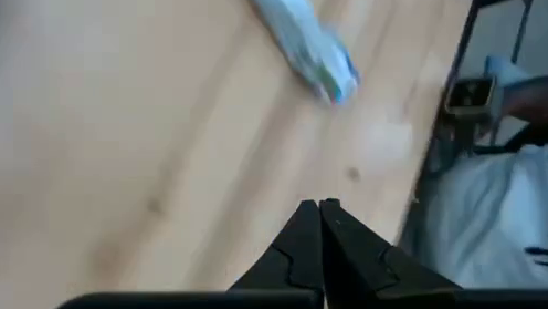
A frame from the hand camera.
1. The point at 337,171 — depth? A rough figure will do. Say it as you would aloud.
thirty-one centimetres
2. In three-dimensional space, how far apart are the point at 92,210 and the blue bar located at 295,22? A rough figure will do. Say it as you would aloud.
eighteen centimetres
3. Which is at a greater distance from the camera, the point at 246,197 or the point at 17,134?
the point at 246,197
